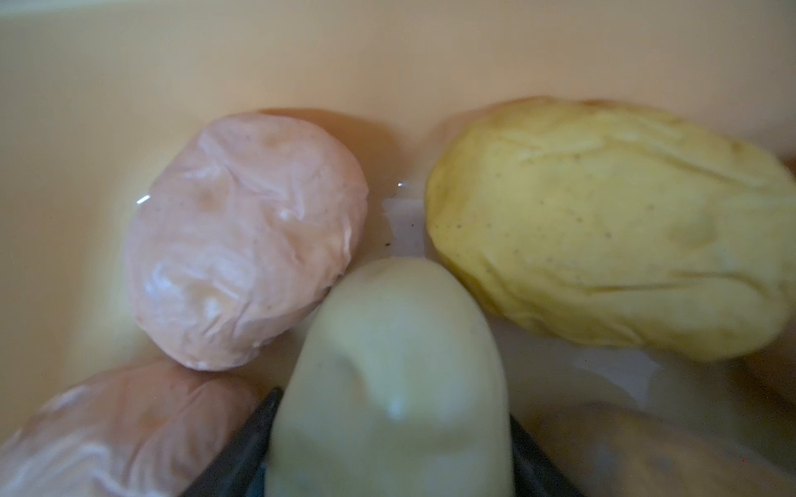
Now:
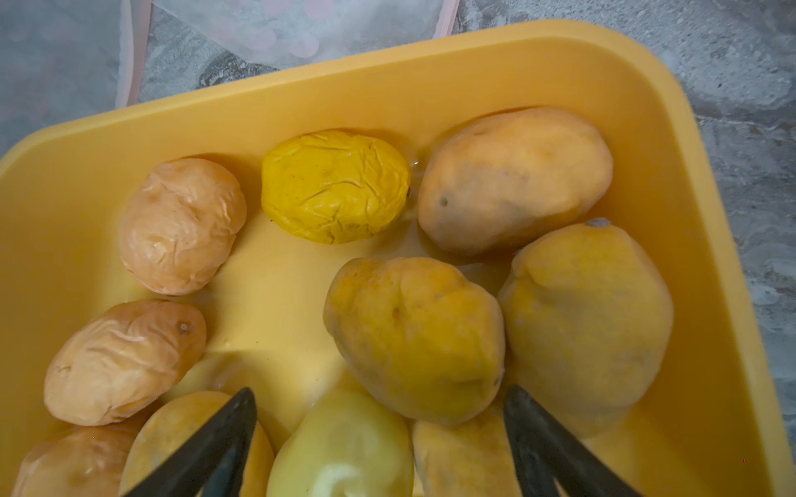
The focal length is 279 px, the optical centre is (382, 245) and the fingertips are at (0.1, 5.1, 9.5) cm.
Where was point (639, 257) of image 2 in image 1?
out of view
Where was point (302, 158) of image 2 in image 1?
[608, 174]
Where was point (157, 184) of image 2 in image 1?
[218, 169]
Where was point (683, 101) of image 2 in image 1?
out of view
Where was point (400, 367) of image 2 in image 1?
out of view
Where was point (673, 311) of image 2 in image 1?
out of view
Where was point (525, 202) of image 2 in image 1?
out of view
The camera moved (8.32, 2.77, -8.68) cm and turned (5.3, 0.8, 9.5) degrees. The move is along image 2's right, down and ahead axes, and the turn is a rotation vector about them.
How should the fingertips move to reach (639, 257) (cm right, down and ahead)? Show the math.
Match in image 1: out of view, so can't triangulate
Depth ≈ 10.3 cm
Right of the camera = (x - centre x) × depth / focal length = (639 - 382) × 10.3 / 279 = 9.5 cm
Down from the camera = (y - centre y) × depth / focal length = (257 - 245) × 10.3 / 279 = 0.4 cm
From the fingertips = (right, down, depth) - fingertips = (9.5, 0.4, 10.3) - (0.1, 5.1, 9.5) = (9.4, -4.7, 0.8) cm
Between the fingers? no
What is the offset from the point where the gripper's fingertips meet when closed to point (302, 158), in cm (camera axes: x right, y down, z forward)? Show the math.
Match in image 1: (608, 174)
Lens distortion: small
Corrected for the turn = (608, 174) rotated by (-5.3, -0.8, -9.5) degrees = (584, 167)
Disparity in x = 584 - 302 = 282 px
Pixels from centre = 584 - 382 = 202 px
Depth = (focal length × move right - pixels from centre × move ahead) / disparity = (279 × 8.32 - 202 × (-8.68)) / 282 = (2321.28 - (-1753.36)) / 282 = 4074.64 / 282 = 14.4 cm
Right of the camera ≈ -4.1 cm
Down from the camera ≈ -4.2 cm
From the fingertips = (right, down, depth) - fingertips = (-4.1, -4.2, 14.4) - (0.1, 5.1, 9.5) = (-4.2, -9.3, 4.9) cm
Between the fingers? no
